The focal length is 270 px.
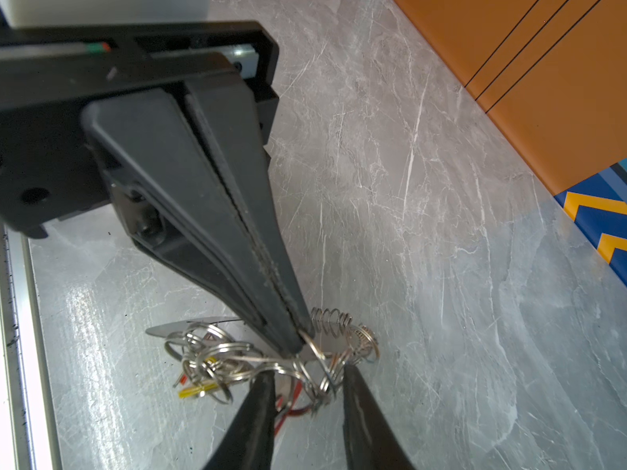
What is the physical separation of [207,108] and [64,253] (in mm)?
254

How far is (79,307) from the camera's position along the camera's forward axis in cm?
22.3

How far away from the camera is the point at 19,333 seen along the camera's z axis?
0.680 feet

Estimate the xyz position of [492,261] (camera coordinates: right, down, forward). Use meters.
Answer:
(0.249, 0.034, 0.377)

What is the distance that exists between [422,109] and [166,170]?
50.9 cm

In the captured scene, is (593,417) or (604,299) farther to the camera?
(604,299)

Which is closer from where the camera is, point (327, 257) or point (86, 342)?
point (86, 342)

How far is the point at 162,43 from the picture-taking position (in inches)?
3.23

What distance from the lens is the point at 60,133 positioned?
0.07 metres

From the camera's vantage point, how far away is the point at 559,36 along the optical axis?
0.44 metres

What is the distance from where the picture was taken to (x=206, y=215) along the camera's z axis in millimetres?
71

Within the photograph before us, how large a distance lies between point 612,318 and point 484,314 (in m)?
0.23

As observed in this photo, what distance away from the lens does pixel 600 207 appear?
46.5 centimetres

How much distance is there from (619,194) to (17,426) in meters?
0.78

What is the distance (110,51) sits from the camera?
0.07m

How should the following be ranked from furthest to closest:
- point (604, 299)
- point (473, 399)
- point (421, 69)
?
point (421, 69) > point (604, 299) > point (473, 399)

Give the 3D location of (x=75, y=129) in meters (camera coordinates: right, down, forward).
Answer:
(-0.061, -0.025, 0.066)

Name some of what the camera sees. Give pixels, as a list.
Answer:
- keyring [226, 350]
- keys [194, 393]
- wire coil [332, 320]
